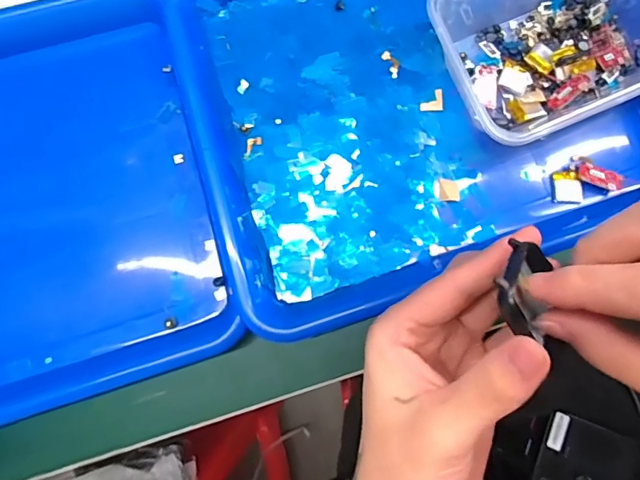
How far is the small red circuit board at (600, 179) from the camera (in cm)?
31.4
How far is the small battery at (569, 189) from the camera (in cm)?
31.4
